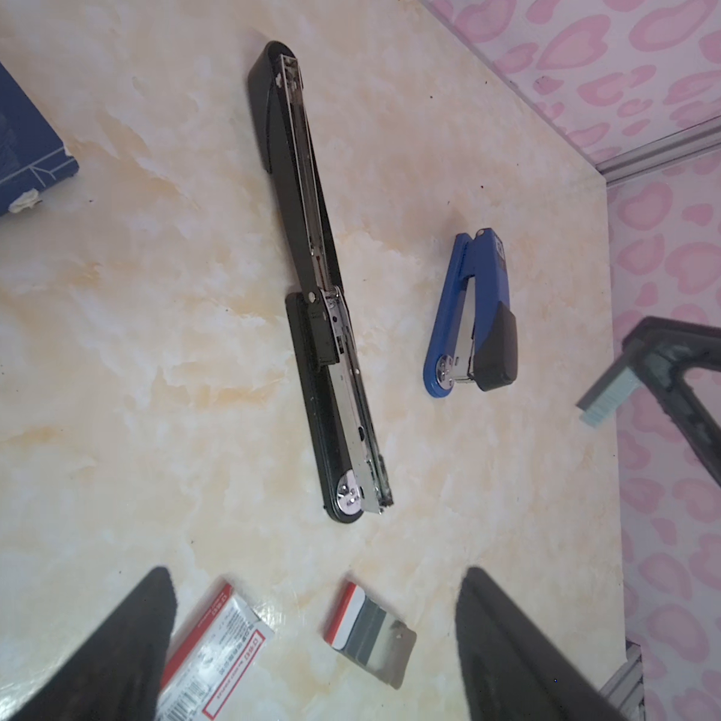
Is the blue stapler seen at [470, 319] positioned to the left or right of the gripper in this frame? Use a full sentence.
Answer:
To line up with the blue stapler seen at [470, 319], the gripper must shift right.
